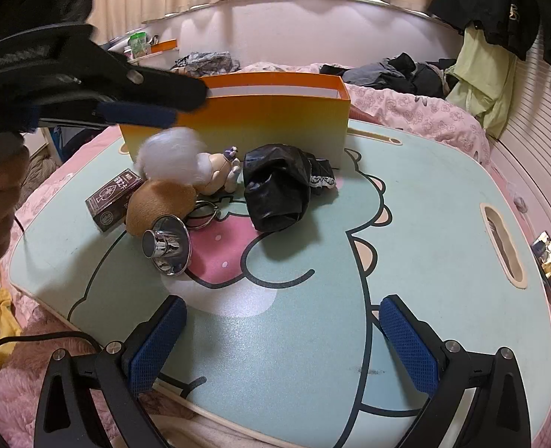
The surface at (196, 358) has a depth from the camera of 90 millimeters.
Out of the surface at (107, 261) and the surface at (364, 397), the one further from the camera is the surface at (107, 261).
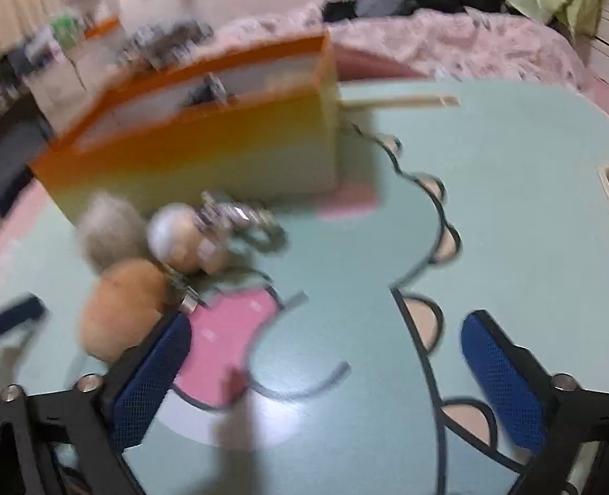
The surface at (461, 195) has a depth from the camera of 161 millimeters.
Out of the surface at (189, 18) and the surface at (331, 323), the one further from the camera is the surface at (189, 18).
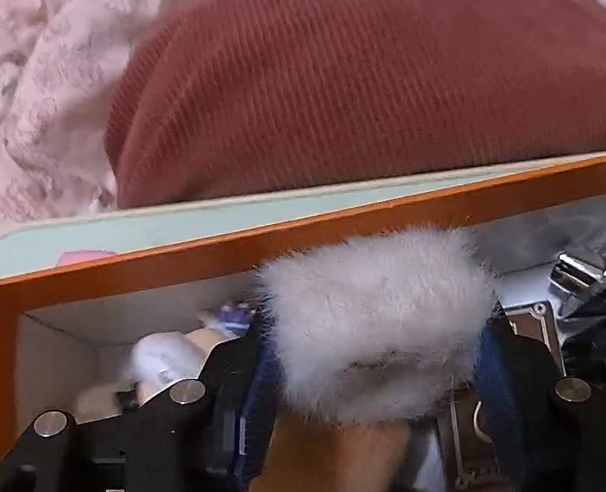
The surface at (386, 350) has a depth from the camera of 98 millimeters.
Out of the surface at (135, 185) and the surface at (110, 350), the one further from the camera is the surface at (135, 185).
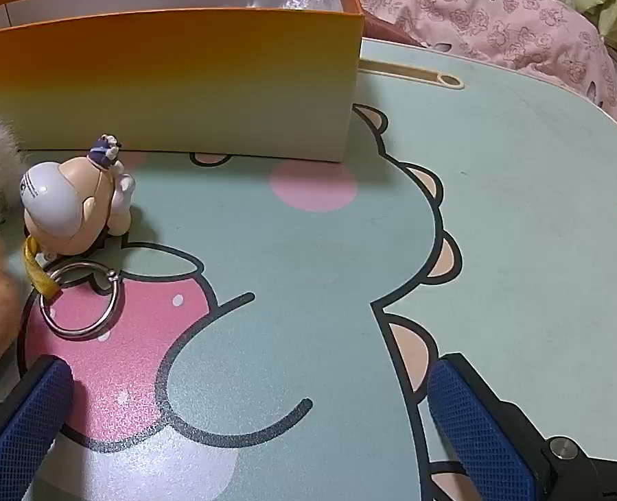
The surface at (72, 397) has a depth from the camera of 97 millimeters.
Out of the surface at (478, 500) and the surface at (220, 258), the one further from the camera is the surface at (220, 258).
